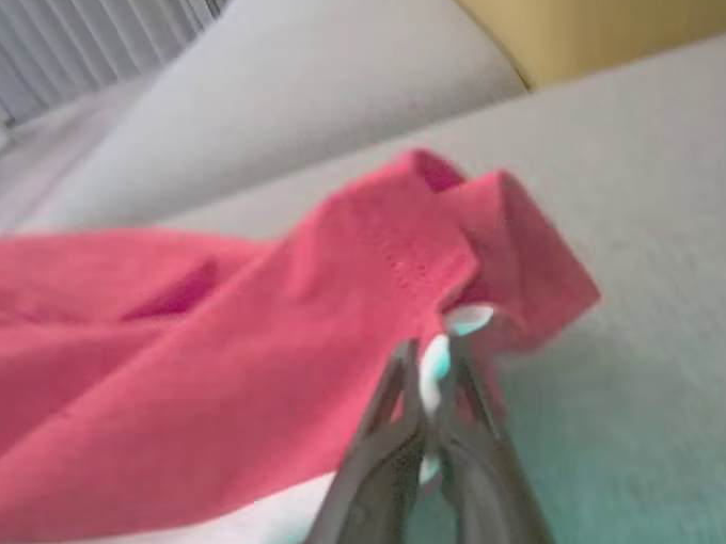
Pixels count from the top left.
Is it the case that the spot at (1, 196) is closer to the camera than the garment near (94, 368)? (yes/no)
no
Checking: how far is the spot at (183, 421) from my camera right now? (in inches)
4.7 inches
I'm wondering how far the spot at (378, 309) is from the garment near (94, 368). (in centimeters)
7.4 centimeters
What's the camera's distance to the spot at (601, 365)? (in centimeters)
14.6 centimeters
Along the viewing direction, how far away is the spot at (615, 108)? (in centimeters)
27.1 centimeters
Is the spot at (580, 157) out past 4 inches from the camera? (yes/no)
yes
